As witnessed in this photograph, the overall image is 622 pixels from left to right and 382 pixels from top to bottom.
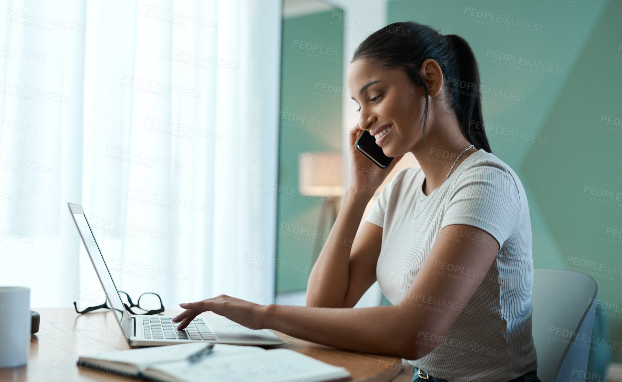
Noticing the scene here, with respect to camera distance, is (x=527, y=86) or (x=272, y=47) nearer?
(x=527, y=86)

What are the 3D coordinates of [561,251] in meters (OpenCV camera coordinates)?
(1.47, 0.35, 2.82)

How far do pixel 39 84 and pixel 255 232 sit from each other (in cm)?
163

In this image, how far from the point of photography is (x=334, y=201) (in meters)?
3.67

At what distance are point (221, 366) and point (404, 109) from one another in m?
0.80

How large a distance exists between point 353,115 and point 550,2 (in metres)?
1.51

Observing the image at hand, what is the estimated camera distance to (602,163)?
272cm

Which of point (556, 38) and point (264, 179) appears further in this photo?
point (264, 179)

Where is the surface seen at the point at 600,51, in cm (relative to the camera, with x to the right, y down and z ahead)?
(166, -80, 275)

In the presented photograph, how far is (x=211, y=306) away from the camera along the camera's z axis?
3.22 feet

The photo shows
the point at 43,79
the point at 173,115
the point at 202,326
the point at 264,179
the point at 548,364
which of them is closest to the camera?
the point at 202,326

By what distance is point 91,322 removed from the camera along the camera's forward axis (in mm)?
1191

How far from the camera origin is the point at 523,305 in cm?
110

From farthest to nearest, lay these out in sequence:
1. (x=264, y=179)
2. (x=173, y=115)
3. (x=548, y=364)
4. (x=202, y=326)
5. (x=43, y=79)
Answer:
(x=264, y=179) → (x=173, y=115) → (x=43, y=79) → (x=548, y=364) → (x=202, y=326)

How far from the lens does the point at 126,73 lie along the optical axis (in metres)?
2.27

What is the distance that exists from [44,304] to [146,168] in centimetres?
78

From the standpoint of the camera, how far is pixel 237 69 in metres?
3.03

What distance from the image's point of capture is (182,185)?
2639 mm

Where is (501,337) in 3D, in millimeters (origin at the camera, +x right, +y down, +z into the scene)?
(422, 324, 1060)

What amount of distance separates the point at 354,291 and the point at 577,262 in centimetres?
195

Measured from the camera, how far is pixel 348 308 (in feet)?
3.04

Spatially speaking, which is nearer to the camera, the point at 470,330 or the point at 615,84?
the point at 470,330

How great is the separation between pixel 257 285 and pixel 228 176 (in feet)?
2.52
